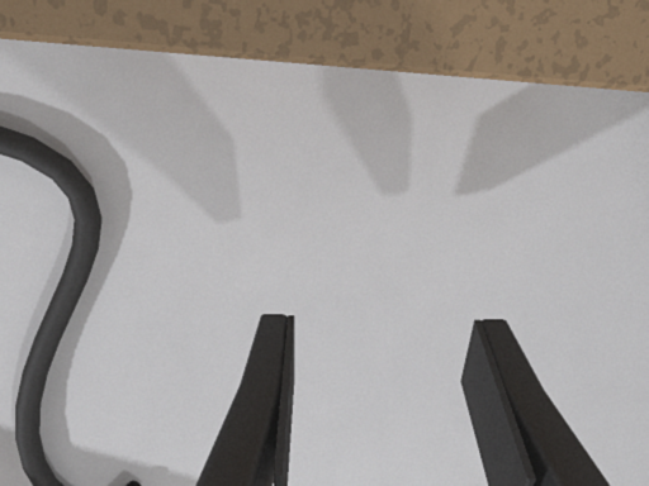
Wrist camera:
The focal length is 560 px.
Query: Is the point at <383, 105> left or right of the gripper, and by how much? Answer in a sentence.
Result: Centering the tool tip on the point at <383, 105> calls for a sideways translation of 0.002 m right.
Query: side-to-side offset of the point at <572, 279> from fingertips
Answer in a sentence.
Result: To line the gripper up with the point at <572, 279>, it needs to move 0.065 m right.
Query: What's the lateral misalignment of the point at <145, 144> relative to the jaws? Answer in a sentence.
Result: The left-right offset of the point at <145, 144> with respect to the end effector is 0.057 m left.
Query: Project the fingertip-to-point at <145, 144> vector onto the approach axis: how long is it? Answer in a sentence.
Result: In the gripper's forward direction, the gap from the tips to the point at <145, 144> measures 0.034 m.
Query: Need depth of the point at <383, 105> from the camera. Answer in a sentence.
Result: The camera is separated from the point at <383, 105> by 0.144 m.
